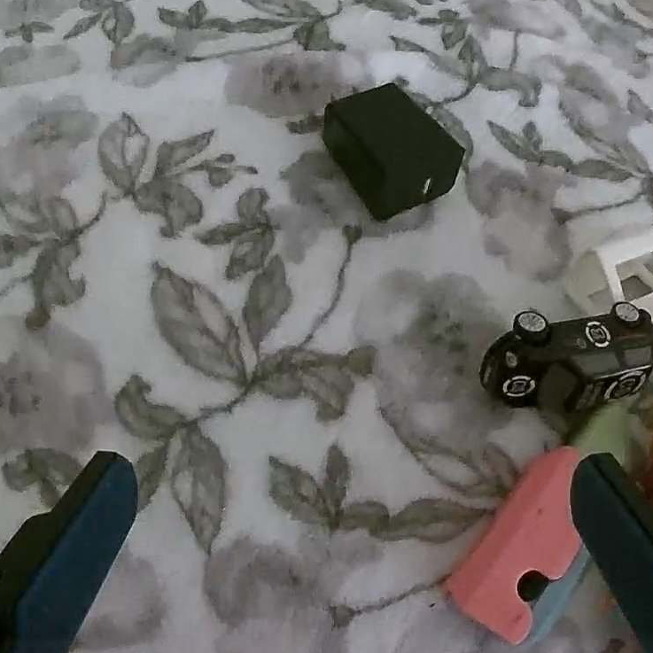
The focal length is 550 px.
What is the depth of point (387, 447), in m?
0.191
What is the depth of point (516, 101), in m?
0.266
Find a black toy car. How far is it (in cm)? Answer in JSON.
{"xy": [556, 367], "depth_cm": 17.9}
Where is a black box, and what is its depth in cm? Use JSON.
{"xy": [399, 159], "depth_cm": 20.8}
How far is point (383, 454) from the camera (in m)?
0.190
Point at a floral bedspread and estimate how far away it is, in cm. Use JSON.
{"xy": [25, 206], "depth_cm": 21.4}
